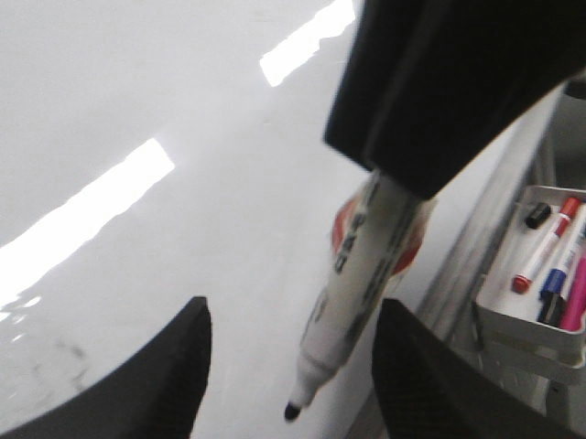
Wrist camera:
fingertip-to-marker at 362,265 distance:
2.6 cm.
the white tray at 513,330 horizontal side vs hand:
Right.
camera depth of the white tray at 513,330:
39.7 cm.
the white tray at 513,330 vertical alignment error from the gripper axis, hand camera:
Down by 17.3 cm.
the bare black nib at 293,412 above/below tool axis (wrist cam):
Down by 5.0 cm.
